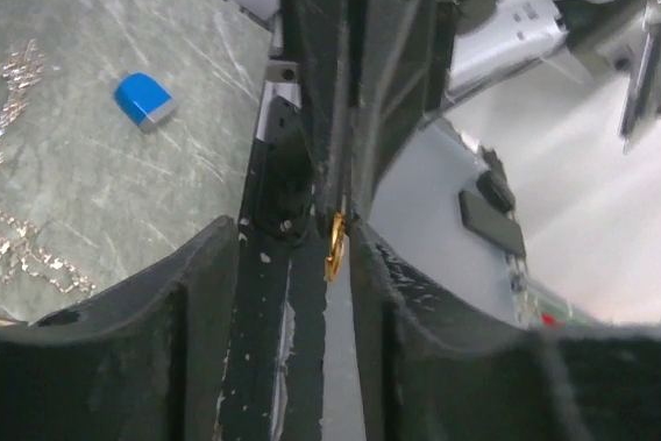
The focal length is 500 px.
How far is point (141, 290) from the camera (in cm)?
8.8
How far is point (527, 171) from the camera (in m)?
1.271
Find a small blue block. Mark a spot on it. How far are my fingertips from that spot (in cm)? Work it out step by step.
Where the fingertips would meet: at (292, 225), depth ≈ 14.9 cm
Small blue block: at (144, 99), depth ≈ 48.0 cm
Forward = object depth − fingertip depth = 48.0 − 14.9 = 33.1 cm
Right of the fingertips ≈ -15.5 cm
Down from the fingertips ≈ -8.1 cm
Total distance = √(forward² + right² + down²) = √(33.1² + (-15.5)² + (-8.1)²) = 37.4 cm
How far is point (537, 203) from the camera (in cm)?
135.6
